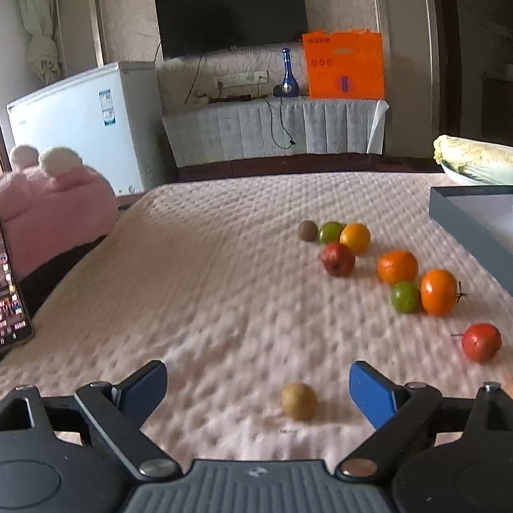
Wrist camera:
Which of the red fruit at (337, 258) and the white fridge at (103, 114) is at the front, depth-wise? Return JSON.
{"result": "red fruit"}
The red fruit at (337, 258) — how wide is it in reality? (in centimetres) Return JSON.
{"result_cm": 3.5}
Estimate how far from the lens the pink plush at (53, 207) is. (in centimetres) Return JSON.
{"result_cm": 36.6}
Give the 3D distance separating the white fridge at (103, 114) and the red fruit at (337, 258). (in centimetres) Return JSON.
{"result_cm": 169.6}
